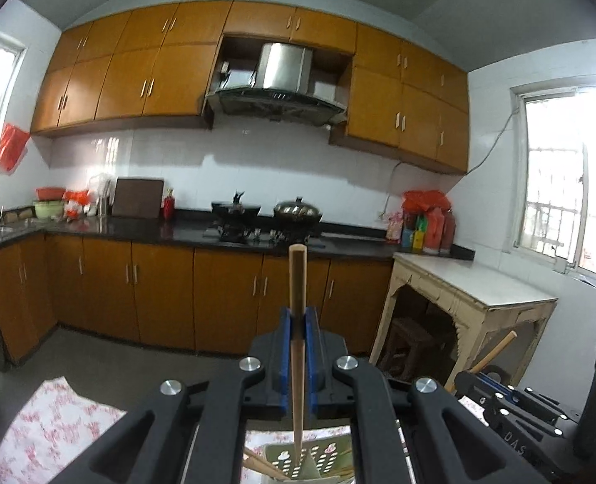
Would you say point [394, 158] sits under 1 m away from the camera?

No.

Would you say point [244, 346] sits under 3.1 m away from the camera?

Yes.

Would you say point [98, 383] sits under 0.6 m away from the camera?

No.

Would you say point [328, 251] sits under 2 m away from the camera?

Yes.

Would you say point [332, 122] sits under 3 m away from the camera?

Yes.

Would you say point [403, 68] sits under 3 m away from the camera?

Yes.

